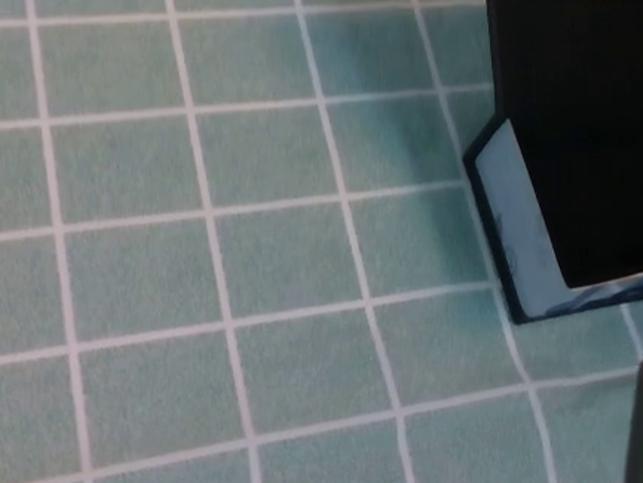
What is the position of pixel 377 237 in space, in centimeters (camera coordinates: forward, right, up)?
(31.5, 2.0, 0.2)

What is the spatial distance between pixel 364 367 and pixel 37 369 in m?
0.101

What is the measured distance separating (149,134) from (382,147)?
83 mm

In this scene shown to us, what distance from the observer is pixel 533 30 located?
0.982ft

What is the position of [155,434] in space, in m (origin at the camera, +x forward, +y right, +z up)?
(0.276, -0.050, -0.058)

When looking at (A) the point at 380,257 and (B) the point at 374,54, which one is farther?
(B) the point at 374,54

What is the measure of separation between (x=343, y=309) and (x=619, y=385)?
10.1 centimetres

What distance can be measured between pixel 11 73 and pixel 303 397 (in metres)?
0.147

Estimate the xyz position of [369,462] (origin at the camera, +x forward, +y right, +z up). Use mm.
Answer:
(284, 15, -70)

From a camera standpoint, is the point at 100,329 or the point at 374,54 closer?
the point at 100,329

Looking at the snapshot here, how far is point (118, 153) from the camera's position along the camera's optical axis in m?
0.309

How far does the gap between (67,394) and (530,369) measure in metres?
0.151

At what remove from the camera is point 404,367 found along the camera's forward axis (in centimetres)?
29.8

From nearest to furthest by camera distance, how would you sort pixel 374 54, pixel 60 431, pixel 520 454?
pixel 60 431 < pixel 520 454 < pixel 374 54

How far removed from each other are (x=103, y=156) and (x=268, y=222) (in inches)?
2.32

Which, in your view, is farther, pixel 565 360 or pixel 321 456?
pixel 565 360

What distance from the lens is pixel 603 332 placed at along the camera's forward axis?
0.318 metres

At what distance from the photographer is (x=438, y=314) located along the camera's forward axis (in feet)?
1.010

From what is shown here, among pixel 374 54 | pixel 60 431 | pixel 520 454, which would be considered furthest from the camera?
pixel 374 54

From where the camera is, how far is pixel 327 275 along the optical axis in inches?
12.04

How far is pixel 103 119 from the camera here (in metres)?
0.313

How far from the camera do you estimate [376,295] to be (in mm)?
306

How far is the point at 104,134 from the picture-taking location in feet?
1.019
